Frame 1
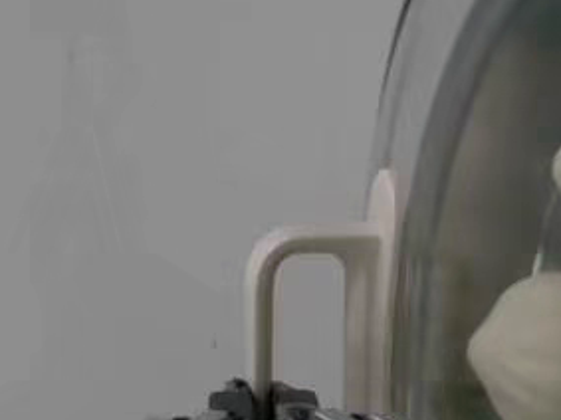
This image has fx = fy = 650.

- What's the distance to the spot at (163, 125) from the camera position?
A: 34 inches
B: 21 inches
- B
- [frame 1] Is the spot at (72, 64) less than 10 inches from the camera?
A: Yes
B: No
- B
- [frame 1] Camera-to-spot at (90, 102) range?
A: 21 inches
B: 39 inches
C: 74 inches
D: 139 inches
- A
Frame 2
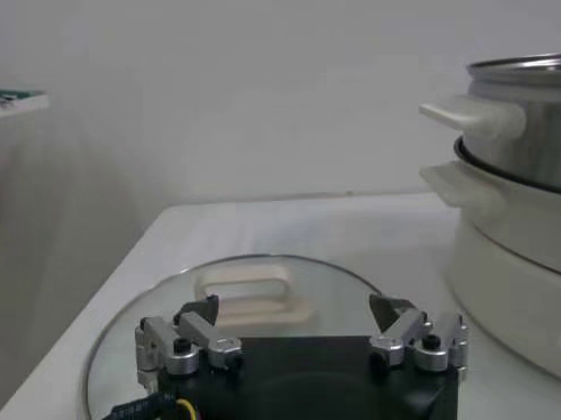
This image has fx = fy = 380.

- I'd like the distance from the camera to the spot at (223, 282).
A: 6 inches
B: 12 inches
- B
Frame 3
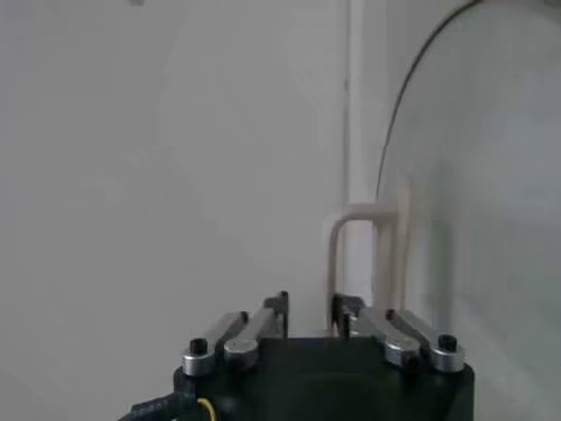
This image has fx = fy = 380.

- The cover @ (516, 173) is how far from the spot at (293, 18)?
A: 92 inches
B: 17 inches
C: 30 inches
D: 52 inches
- B
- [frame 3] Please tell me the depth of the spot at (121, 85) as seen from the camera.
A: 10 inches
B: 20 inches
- B
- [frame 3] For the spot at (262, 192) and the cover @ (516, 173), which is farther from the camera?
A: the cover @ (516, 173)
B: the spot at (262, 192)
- B
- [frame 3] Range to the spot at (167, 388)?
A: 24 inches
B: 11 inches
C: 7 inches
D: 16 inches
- A
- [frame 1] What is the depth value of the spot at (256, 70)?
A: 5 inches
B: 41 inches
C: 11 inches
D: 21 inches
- D
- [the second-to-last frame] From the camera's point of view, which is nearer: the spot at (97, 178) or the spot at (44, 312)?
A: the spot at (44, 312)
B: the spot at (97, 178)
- B
